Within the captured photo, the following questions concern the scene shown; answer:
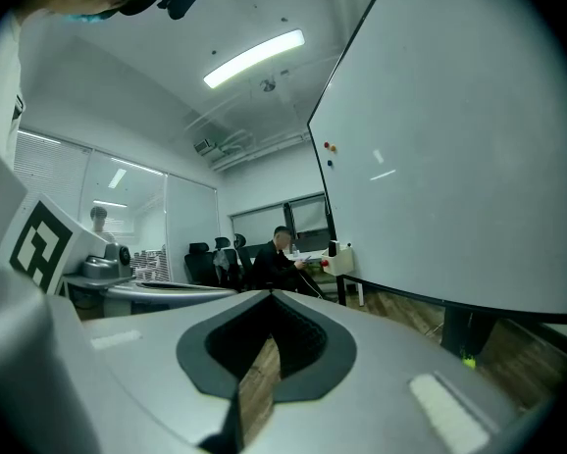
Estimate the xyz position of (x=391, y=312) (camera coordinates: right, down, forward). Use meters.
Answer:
(1.299, 1.016, 1.438)

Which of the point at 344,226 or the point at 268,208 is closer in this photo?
the point at 344,226

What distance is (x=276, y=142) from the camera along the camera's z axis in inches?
97.74

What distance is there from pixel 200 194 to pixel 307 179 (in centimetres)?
206.6

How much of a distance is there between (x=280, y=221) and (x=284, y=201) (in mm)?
405

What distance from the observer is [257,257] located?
1627 mm

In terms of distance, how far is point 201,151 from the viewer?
255.7 centimetres

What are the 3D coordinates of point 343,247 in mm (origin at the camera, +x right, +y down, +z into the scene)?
(283, 97, 674)

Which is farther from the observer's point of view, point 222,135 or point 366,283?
point 222,135

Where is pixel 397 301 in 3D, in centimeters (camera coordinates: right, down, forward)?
(151.9, 98.7, 160.8)

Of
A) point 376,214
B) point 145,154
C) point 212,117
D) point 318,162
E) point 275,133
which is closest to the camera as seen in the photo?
point 376,214

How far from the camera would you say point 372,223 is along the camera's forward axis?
48.2cm

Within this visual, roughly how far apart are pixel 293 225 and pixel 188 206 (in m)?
1.986

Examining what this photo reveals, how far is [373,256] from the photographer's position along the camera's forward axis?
1.623ft

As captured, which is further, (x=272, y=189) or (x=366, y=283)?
(x=272, y=189)

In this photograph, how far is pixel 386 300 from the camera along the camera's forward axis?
1.730 metres

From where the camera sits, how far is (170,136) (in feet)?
6.393

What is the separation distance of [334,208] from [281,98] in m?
2.504

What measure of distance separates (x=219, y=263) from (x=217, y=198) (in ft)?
4.807

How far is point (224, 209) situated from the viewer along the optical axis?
3132 mm

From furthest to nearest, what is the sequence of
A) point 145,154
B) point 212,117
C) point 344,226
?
point 212,117, point 145,154, point 344,226

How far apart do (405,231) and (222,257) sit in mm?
2347

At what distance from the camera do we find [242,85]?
1706 mm
